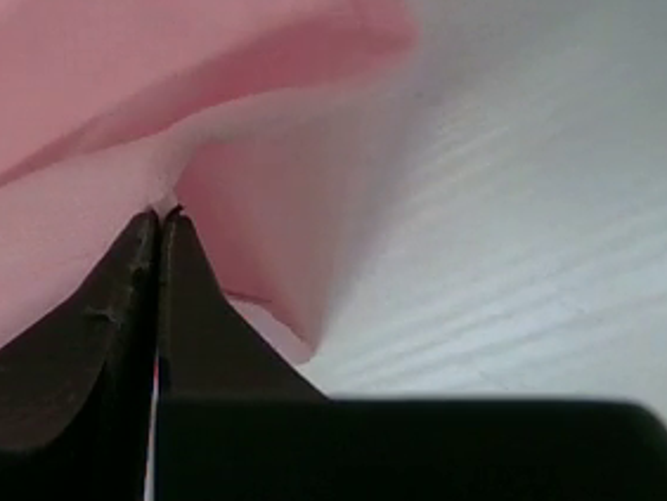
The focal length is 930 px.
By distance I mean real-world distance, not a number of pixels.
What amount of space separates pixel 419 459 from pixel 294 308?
22.7 centimetres

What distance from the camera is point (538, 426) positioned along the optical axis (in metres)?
0.04

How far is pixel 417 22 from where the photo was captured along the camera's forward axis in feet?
0.71

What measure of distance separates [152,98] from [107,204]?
3.6 centimetres

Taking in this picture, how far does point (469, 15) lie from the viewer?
21.2 cm

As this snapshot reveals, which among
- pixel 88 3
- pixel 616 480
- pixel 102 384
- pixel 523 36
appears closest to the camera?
pixel 616 480

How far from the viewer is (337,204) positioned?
0.799ft

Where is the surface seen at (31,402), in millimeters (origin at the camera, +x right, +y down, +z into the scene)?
(-25, 13, 78)

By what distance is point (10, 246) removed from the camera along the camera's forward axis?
0.28m

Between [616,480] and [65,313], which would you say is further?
[65,313]

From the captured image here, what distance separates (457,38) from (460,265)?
0.06 m

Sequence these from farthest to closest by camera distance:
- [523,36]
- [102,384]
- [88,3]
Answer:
[88,3], [523,36], [102,384]

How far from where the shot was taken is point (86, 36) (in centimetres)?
24.2

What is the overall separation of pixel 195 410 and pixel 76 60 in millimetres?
228

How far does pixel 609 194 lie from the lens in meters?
0.22

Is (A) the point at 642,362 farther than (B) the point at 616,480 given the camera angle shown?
Yes

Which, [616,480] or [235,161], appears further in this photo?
[235,161]

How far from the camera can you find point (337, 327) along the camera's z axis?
0.26 meters

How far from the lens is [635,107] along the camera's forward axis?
0.21 meters

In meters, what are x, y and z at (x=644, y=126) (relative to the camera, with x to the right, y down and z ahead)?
(0.068, -0.028, 0.213)

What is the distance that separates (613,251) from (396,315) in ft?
0.19

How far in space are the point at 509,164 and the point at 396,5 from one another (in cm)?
4.6

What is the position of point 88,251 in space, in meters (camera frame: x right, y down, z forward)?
(-0.073, 0.001, 0.272)
